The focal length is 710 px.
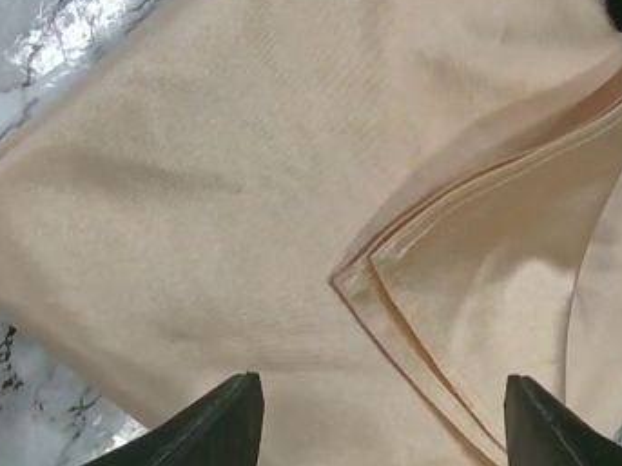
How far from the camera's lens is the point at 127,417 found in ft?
0.71

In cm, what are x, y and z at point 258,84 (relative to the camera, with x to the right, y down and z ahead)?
(-1.4, -4.2, 21.4)

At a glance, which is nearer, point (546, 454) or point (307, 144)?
point (546, 454)

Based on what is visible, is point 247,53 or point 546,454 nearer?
point 546,454

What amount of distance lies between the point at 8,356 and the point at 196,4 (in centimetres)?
10.9

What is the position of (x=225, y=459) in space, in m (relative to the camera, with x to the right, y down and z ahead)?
(-0.014, 0.038, 0.119)

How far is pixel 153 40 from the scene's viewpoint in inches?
8.06

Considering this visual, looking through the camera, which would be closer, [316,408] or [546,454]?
[546,454]

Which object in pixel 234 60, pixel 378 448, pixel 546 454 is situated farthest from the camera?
pixel 378 448

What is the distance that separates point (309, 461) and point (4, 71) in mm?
141

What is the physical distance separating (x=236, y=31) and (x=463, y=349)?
0.13 m

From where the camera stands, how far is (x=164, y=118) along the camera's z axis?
202mm

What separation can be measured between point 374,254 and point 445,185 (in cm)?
3.4

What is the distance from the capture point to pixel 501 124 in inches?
9.49

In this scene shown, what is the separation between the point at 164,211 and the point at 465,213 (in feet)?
0.32

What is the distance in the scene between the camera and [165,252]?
0.681 feet

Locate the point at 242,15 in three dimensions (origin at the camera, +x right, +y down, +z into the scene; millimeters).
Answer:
(-19, -61, 210)

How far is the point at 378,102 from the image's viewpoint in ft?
0.75

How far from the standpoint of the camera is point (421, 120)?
236 millimetres

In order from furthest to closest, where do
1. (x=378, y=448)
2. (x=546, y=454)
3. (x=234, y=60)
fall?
(x=378, y=448), (x=234, y=60), (x=546, y=454)

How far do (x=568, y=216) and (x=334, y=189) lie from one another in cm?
9.6

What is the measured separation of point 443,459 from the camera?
24.6 cm

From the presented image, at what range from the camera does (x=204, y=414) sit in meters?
0.12
